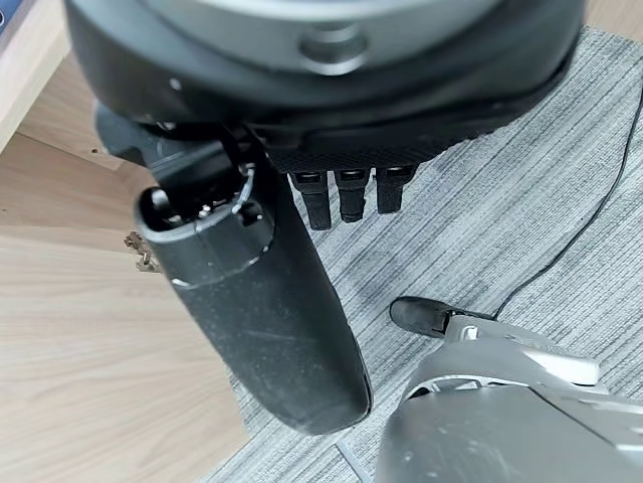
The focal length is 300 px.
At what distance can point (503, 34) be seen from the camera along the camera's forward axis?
0.045 m

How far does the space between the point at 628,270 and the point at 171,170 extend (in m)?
0.665

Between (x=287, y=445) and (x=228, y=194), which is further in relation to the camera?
(x=287, y=445)

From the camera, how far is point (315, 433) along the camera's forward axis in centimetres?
8.9

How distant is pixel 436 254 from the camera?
0.582 metres

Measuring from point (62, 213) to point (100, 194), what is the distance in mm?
140

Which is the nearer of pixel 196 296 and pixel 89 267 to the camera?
pixel 196 296

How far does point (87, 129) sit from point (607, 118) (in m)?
1.027

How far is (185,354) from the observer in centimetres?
59.8

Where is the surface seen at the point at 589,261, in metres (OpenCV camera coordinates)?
(0.440, 0.015, 0.498)

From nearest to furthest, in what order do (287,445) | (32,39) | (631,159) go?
(32,39) < (631,159) < (287,445)

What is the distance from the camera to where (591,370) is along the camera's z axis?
191mm

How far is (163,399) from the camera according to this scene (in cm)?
51.3

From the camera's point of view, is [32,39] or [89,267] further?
[89,267]

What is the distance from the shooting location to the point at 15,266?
42.0 cm

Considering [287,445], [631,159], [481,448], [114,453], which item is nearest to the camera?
[481,448]

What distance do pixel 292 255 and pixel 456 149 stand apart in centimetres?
62.1

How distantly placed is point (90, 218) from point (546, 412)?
711 millimetres

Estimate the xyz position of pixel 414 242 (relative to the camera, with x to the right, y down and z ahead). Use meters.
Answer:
(0.185, -0.020, 0.599)

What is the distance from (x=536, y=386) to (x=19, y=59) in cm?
57.0

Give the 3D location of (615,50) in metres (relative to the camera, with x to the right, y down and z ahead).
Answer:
(0.515, -0.351, 0.519)

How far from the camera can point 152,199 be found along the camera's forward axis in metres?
0.066

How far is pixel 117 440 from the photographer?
424 millimetres
